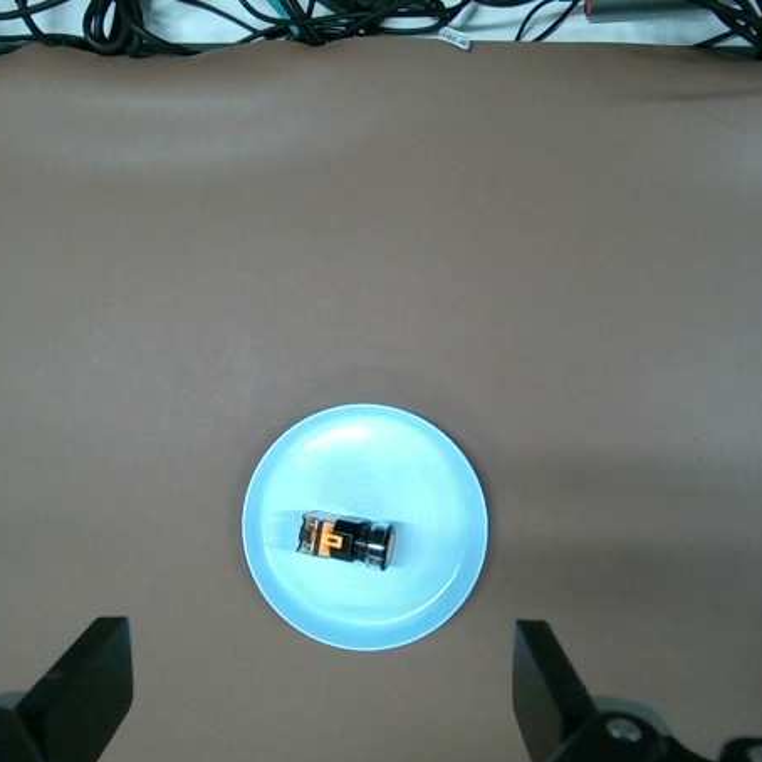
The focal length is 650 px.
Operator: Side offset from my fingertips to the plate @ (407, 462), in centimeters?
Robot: right 4.4 cm
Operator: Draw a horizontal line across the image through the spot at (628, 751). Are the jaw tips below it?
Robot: no
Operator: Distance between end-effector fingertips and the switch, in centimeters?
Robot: 30.9 cm
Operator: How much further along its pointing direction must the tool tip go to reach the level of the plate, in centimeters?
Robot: 33.8 cm
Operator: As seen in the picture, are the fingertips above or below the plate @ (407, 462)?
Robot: below
